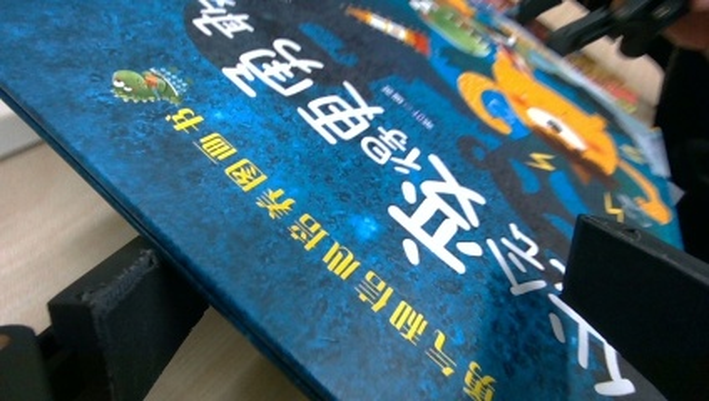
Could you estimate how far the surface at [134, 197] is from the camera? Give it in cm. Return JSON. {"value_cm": 6.9}
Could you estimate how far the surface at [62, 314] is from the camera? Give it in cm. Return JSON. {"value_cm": 5.1}
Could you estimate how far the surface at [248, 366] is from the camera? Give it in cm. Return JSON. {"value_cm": 12.9}
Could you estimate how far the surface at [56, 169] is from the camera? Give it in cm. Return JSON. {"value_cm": 14.0}
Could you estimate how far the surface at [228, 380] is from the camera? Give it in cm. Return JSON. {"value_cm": 12.5}
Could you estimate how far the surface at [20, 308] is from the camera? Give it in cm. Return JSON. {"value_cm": 11.5}
